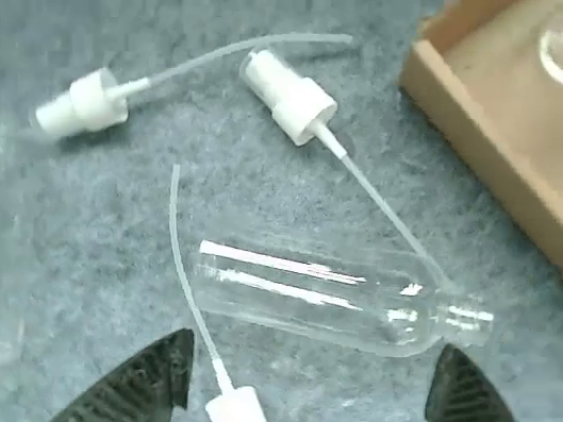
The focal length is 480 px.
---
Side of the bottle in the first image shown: right.
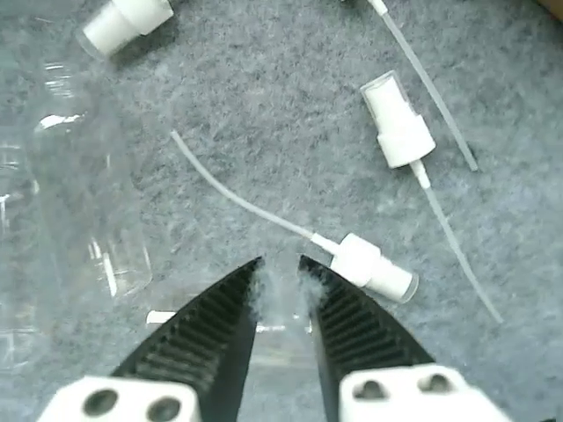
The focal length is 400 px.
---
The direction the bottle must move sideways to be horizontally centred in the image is right.
